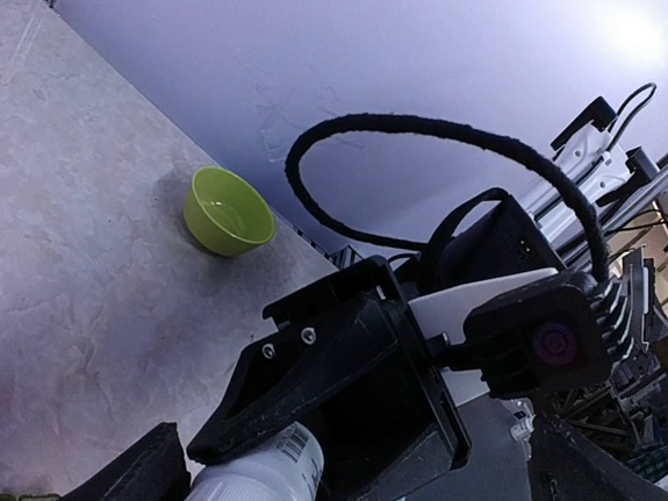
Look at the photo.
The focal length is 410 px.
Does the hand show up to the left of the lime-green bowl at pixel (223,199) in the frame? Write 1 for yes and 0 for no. 0
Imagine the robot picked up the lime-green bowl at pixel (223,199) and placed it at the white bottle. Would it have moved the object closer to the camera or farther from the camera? Closer
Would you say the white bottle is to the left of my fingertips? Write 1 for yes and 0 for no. 1
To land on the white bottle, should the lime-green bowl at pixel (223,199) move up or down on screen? Down
